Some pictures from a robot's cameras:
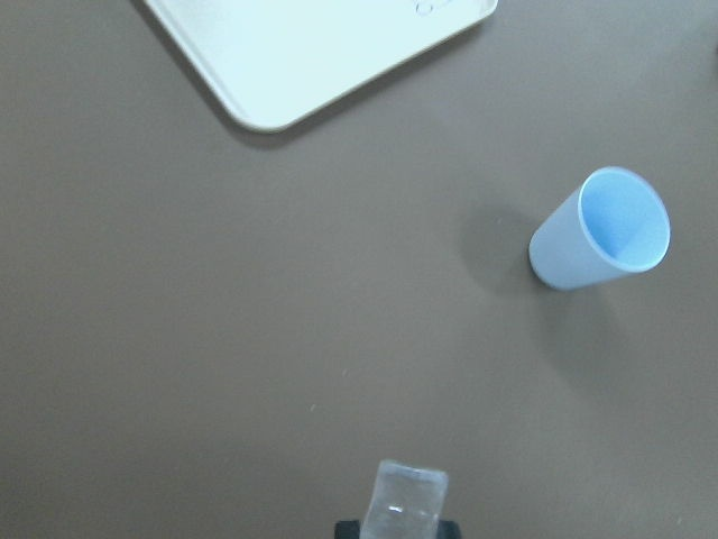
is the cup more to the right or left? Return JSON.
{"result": "right"}
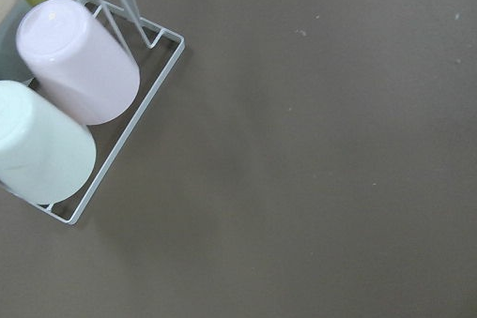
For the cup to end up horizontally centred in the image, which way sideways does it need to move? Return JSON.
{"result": "right"}
